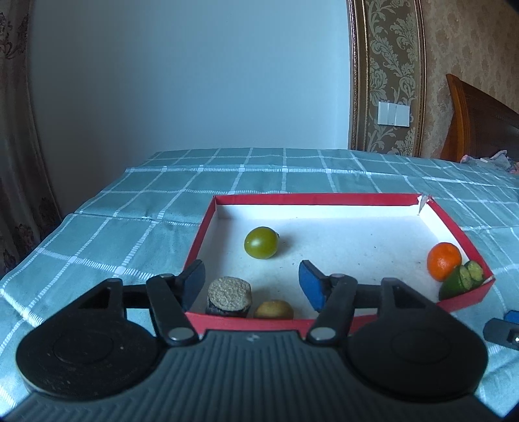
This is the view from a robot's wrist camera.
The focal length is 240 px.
Operator: I need to know whether the green tomato seen at (261,242) is too wide for fingers that open to 83mm. Is it? Return JSON.
Robot: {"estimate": false}
Operator: Looking at the small yellow-brown fruit seen at (274,309), would the red tray seen at (311,198) have to come closer to the camera or go farther from it to end up there? Return JSON.
Robot: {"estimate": "closer"}
Operator: What depth direction, closer to the camera or farther from it, takes the green tomato seen at (261,242) to the small yellow-brown fruit seen at (274,309)? Return JSON.
Robot: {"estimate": "closer"}
Operator: Toward the red tray seen at (311,198), does the small yellow-brown fruit seen at (274,309) need to move up or down in the image? Return JSON.
Robot: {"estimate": "up"}
Operator: If the robot picked up the green tomato seen at (261,242), which way would it have to carry it in the image to reach the small yellow-brown fruit seen at (274,309), down or up? Return JSON.
Robot: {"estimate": "down"}
